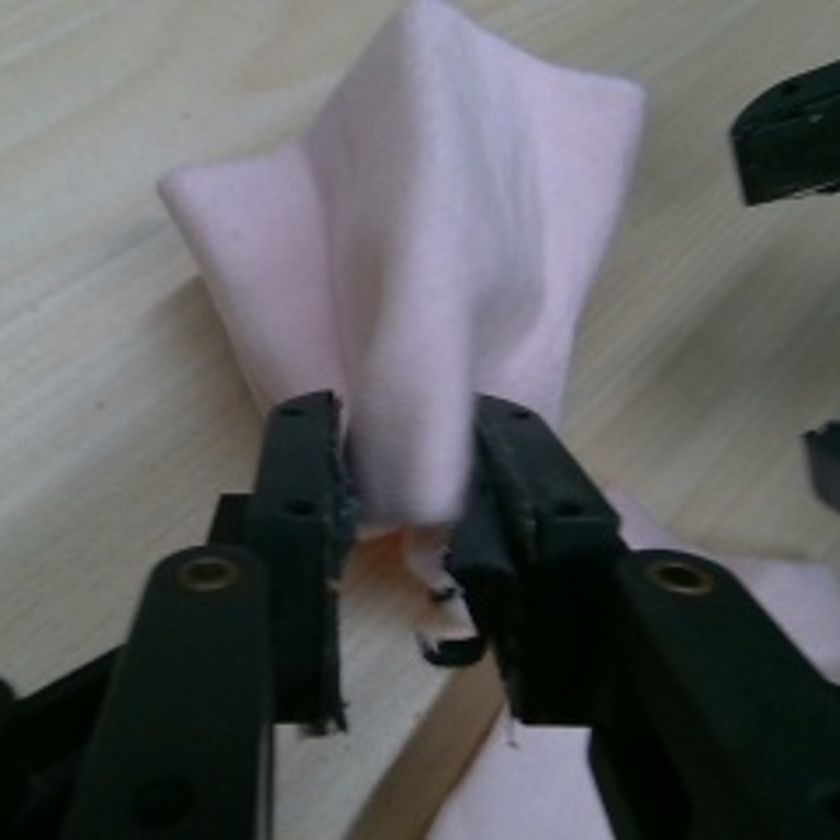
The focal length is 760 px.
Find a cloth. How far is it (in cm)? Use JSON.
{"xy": [397, 243], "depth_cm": 8.7}
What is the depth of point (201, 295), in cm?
15.3
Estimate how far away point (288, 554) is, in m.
0.074
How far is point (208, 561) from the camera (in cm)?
7.1
